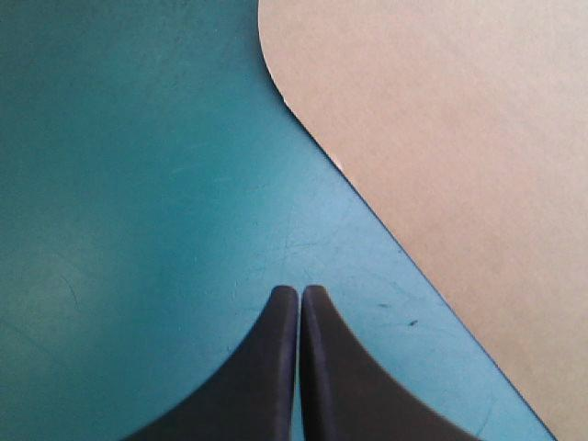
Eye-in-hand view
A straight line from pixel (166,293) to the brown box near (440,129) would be 0.203 m long.
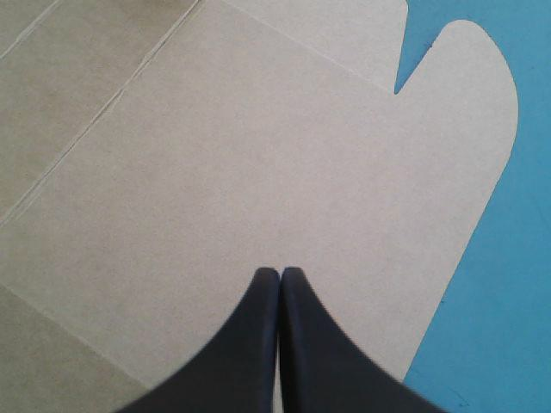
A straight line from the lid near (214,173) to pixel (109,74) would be 0.119 m long.
